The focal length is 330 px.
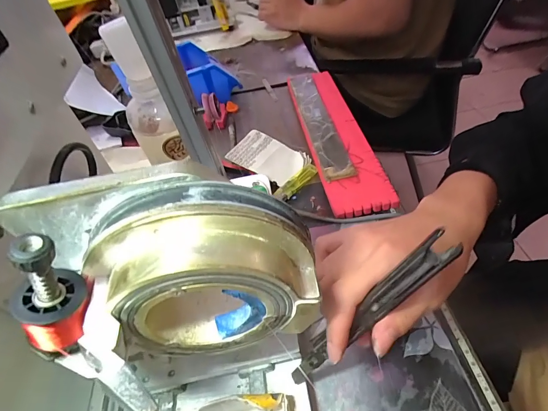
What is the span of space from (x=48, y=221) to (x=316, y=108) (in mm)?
426

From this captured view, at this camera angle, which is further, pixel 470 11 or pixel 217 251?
pixel 470 11

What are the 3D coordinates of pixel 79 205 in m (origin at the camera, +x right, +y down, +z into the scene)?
(-0.092, 0.000, 0.169)

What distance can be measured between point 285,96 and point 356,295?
0.449m

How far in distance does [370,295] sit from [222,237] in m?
0.105

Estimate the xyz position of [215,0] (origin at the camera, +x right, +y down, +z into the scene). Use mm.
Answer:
(-122, -435, 722)

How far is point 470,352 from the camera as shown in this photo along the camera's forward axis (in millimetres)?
276

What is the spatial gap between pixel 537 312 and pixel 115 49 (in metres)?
0.476

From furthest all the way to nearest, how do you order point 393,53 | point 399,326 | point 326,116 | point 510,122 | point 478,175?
point 393,53 → point 326,116 → point 510,122 → point 478,175 → point 399,326

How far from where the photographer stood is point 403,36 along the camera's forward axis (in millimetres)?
672

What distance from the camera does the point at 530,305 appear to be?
294mm

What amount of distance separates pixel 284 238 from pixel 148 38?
0.657ft

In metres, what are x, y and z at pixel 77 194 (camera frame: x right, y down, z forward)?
(-0.090, -0.005, 0.164)

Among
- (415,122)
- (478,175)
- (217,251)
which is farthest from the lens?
(415,122)

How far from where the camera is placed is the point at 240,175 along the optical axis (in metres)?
0.441

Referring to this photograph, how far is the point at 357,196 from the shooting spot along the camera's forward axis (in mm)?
398

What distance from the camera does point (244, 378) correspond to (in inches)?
10.79

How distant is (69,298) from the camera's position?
0.520ft

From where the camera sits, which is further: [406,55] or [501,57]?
[501,57]

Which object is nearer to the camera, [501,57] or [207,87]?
[207,87]

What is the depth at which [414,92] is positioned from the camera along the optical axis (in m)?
0.780

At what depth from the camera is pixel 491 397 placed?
0.252 metres

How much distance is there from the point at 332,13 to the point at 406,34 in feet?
0.551
